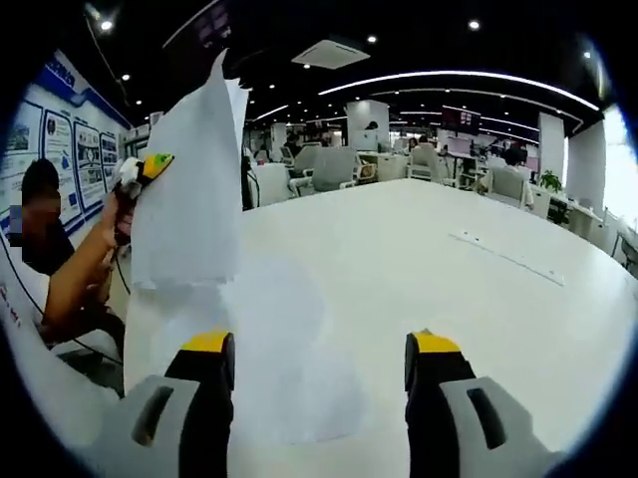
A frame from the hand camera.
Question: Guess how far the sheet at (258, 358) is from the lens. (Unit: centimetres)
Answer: Approximately 16.1 centimeters.

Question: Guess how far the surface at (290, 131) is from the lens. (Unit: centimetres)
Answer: Approximately 473.6 centimeters.

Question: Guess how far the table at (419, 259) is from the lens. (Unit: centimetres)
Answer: Approximately 30.1 centimeters.

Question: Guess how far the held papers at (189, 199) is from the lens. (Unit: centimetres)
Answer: Approximately 20.3 centimeters.

